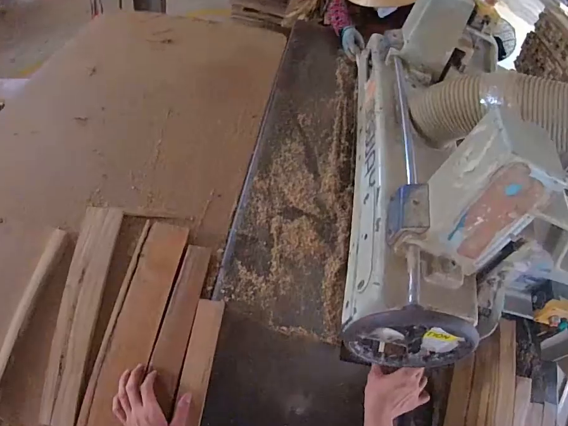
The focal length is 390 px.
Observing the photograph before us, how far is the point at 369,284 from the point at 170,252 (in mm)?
396

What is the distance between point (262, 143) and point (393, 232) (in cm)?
48.9

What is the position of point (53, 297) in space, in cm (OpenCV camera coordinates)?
(-44.6, 16.1, 64.7)

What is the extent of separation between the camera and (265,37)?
1.385 m

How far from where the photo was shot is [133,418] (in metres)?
0.522

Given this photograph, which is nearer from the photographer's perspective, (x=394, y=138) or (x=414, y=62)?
(x=394, y=138)

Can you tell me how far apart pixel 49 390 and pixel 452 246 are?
0.734m

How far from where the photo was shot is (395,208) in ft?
2.128

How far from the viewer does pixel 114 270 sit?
711mm

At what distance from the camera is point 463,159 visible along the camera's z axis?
0.530 meters

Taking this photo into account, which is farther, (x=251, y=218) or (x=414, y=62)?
(x=414, y=62)

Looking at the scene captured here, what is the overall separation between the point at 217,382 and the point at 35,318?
0.375 m

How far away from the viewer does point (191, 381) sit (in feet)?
1.984

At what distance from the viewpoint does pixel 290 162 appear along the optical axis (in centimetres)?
95.9

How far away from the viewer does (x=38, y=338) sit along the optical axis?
593mm

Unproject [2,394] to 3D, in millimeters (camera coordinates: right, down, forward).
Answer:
(-512, 331, 519)

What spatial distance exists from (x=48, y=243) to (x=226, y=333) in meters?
0.428

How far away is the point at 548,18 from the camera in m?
1.650

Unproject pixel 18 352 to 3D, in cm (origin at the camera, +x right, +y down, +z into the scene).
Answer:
(-49.4, 26.0, 57.1)

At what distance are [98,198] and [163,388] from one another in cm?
46.2
